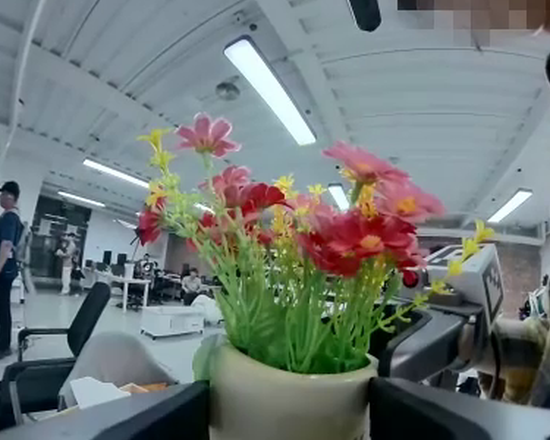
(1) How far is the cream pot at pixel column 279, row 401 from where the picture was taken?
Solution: ~0.057 m
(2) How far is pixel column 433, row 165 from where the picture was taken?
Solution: ~2.657 m
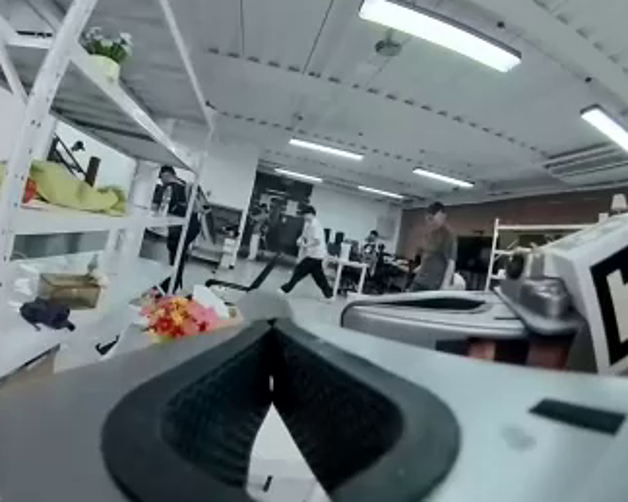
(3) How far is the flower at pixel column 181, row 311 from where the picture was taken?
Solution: ~0.504 m
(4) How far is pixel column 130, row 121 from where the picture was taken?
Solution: ~0.960 m
